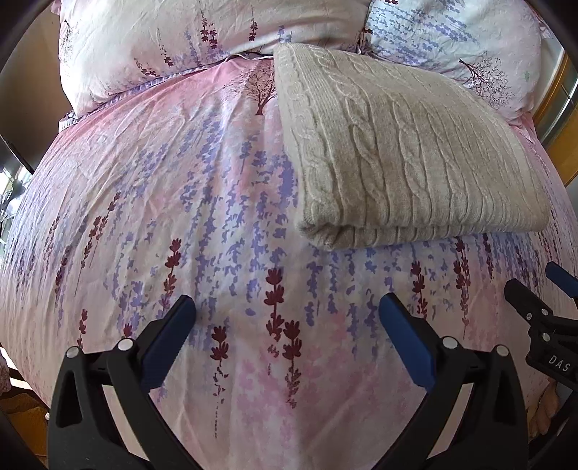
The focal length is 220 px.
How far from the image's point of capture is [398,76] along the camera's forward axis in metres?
0.13

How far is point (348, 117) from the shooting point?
10.1 centimetres

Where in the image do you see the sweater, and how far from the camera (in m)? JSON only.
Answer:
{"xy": [408, 156], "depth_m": 0.101}

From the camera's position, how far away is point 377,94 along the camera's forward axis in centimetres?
10.3

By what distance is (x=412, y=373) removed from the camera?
0.06 meters

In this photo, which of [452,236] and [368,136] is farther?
[452,236]

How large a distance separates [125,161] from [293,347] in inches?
8.39

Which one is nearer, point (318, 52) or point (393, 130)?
point (393, 130)

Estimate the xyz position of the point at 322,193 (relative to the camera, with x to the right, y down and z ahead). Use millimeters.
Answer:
(16, -19, 97)

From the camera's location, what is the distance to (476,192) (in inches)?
3.75

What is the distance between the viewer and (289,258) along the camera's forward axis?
0.12m

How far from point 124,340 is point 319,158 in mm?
117

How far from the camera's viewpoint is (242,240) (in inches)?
4.90

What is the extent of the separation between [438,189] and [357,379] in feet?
0.35

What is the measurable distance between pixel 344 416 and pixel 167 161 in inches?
8.41

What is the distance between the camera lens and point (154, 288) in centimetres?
11.5

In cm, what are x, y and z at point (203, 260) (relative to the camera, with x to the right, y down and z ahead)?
(-4.9, 1.4, 12.3)

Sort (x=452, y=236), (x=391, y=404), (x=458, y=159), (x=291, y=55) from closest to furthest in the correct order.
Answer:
(x=391, y=404) < (x=458, y=159) < (x=452, y=236) < (x=291, y=55)
